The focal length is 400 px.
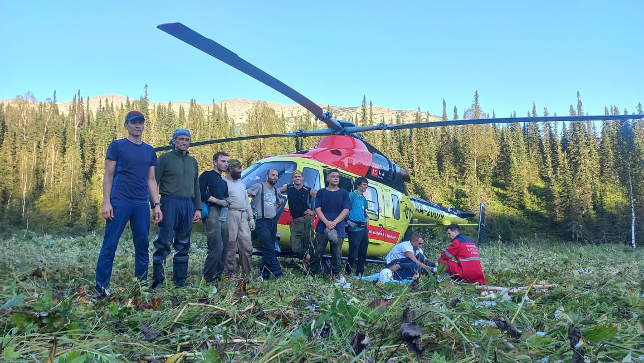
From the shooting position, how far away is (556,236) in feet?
148

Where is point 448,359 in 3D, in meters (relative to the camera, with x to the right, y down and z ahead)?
(0.56, 0.78, 1.78)

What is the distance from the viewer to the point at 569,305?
10.5 feet

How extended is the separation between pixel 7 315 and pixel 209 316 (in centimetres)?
102

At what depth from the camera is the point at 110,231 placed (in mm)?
3836

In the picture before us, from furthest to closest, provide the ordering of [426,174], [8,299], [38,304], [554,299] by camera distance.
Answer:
1. [426,174]
2. [554,299]
3. [8,299]
4. [38,304]

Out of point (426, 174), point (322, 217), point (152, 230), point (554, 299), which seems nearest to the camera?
point (554, 299)

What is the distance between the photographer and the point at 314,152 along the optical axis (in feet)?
24.9

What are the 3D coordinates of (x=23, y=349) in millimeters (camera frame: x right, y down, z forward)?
(-1323, 745, 1785)

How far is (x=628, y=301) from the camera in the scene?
11.1 feet

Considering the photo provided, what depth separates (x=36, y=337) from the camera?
1966mm

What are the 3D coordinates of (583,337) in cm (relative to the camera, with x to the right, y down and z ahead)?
(132, 79, 204)

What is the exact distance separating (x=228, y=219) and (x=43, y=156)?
6160 centimetres

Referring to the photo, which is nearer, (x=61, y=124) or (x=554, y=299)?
(x=554, y=299)

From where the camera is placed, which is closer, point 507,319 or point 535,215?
point 507,319

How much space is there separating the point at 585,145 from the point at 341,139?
56.9m

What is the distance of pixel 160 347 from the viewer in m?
1.97

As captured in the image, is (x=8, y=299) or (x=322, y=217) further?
(x=322, y=217)

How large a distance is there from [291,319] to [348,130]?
6.30 meters

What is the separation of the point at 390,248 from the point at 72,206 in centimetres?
4637

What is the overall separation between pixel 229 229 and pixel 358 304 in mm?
3268

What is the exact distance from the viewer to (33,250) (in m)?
7.36

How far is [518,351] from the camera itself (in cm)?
187
